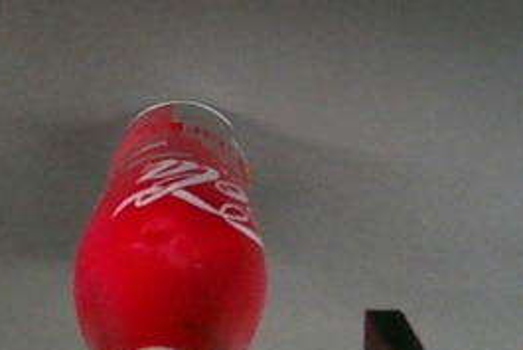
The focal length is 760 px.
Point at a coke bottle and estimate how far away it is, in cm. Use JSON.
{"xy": [170, 333], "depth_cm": 15.2}
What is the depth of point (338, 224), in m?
0.314
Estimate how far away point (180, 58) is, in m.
0.304
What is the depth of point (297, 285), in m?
0.318
